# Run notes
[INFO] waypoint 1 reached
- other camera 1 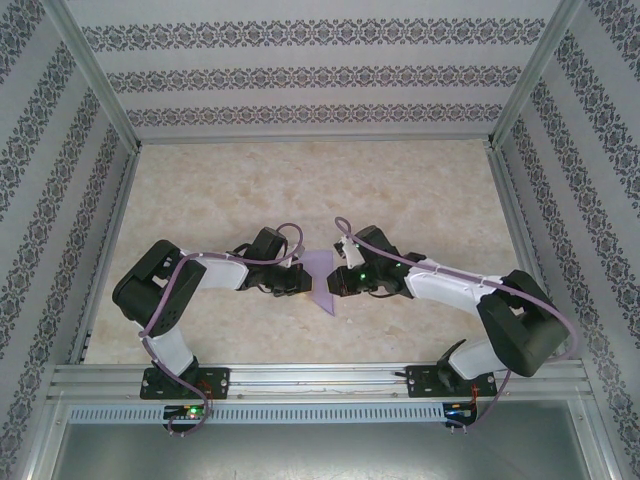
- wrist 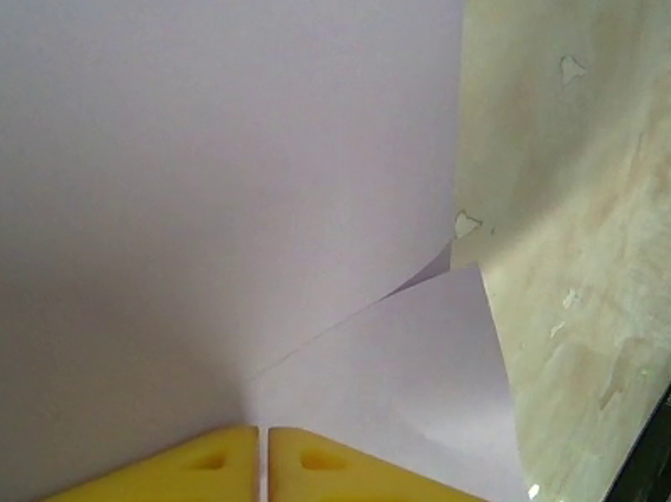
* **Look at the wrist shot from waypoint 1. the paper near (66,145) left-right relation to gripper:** left
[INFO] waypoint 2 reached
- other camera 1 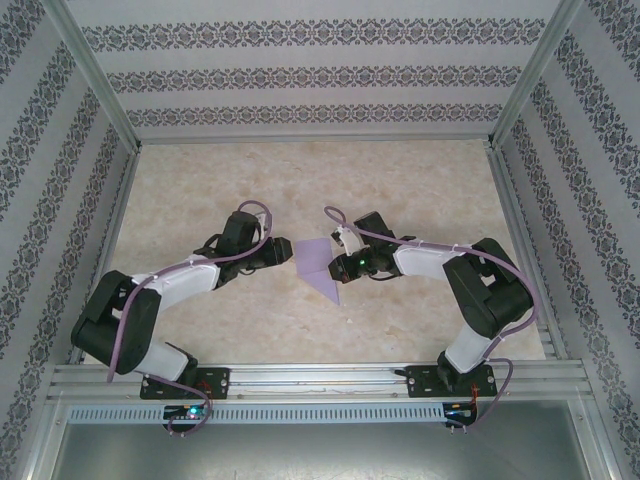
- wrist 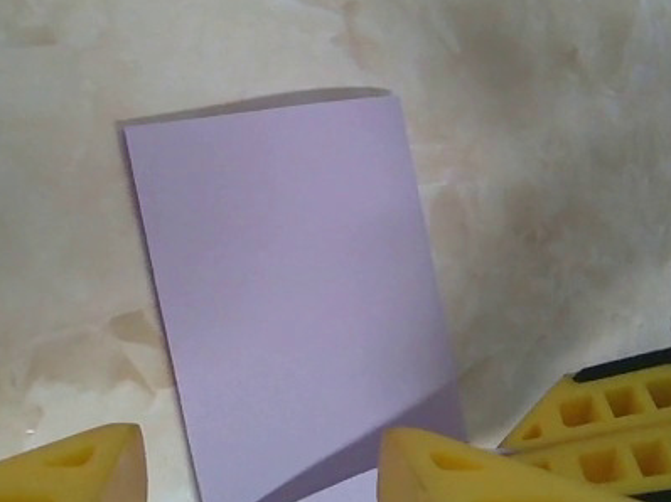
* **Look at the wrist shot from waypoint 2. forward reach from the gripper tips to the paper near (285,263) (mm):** 92
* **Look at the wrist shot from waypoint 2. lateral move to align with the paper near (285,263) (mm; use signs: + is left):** -6
